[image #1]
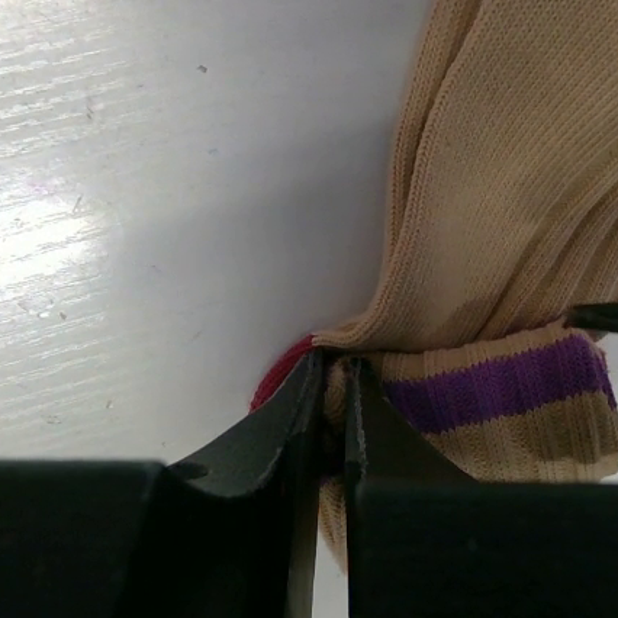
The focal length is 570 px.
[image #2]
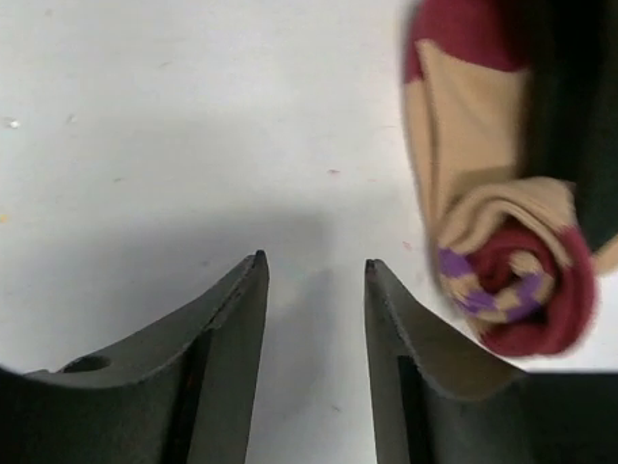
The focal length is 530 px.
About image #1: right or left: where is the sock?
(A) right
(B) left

(A) right

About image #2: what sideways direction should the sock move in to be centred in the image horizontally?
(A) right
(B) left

(B) left

